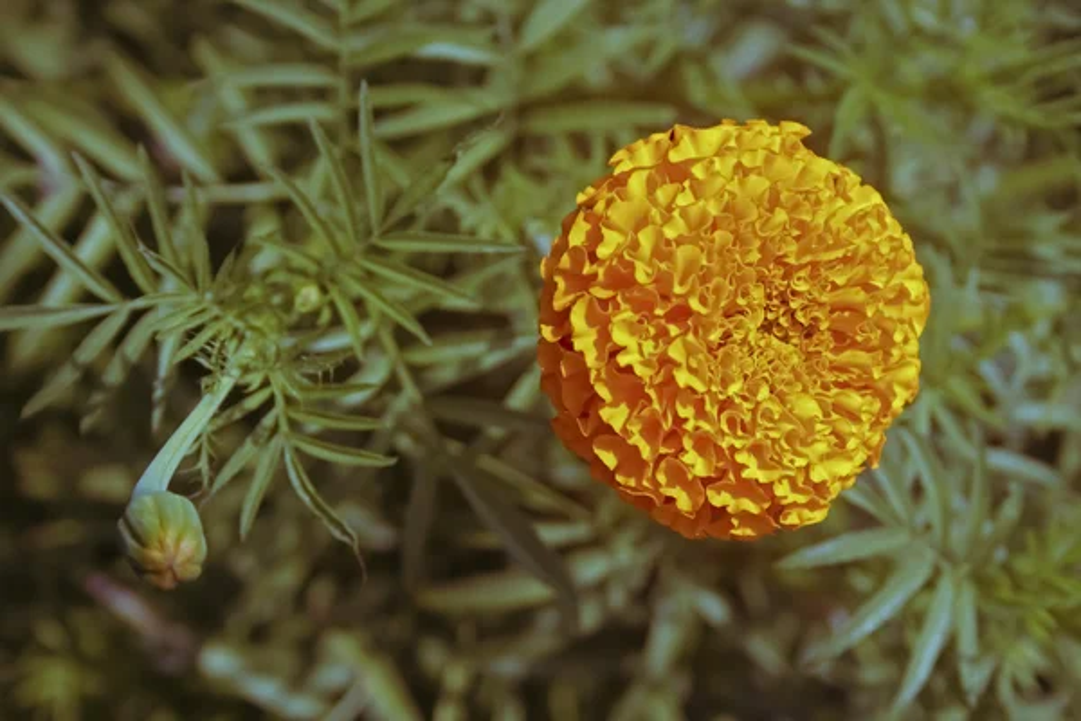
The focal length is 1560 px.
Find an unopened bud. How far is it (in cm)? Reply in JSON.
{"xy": [163, 538], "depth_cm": 24.4}
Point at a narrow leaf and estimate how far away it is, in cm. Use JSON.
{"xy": [370, 163], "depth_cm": 28.5}
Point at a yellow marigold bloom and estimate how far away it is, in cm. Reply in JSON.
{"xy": [730, 327], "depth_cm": 27.4}
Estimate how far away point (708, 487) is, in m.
0.27
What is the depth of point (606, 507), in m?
0.39
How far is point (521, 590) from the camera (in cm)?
38.1
